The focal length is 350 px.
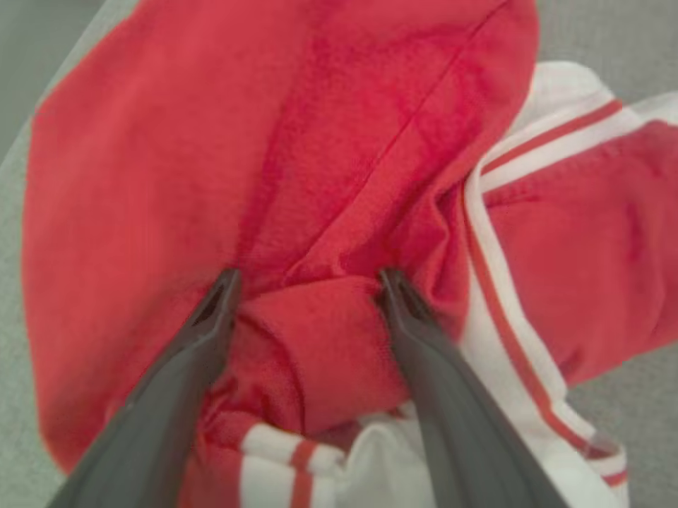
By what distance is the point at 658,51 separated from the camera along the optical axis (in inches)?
6.71

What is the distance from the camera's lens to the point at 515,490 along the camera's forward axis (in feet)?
0.175

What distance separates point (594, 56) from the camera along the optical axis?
0.536 feet

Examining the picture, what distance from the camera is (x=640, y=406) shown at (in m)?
0.126

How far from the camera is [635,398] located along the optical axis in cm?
12.6

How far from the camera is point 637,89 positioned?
0.160 metres
